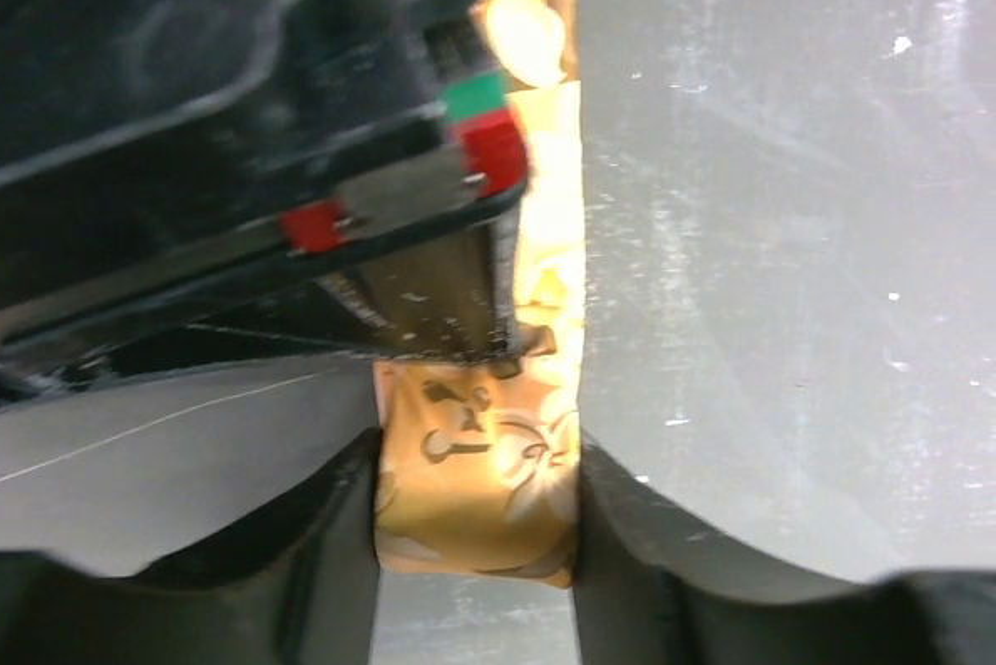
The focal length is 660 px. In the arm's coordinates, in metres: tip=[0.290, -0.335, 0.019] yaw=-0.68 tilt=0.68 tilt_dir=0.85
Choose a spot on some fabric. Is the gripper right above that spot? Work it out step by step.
Fabric: at (481, 446)
Going straight down, the gripper lands at: (473, 443)
Error right in the image ≈ 0.001 m
Error up in the image ≈ 0.006 m
Image right, in the arm's axes = (cos(yaw), sin(yaw)) = (cos(-0.68), sin(-0.68)) = (0.778, -0.629)
Image up, in the arm's axes = (-sin(yaw), cos(yaw)) = (0.629, 0.778)
Move = error right × image right + error up × image up = 0.001 × (0.778, -0.629) + 0.006 × (0.629, 0.778) = (0.005, 0.004) m
New position = tip + move = (0.290, -0.335) + (0.005, 0.004) = (0.295, -0.331) m
Distance to move = √(0.005² + 0.004²) = 0.006 m
Lined up (within 0.02 m)? 0.006 < 0.02, so yes
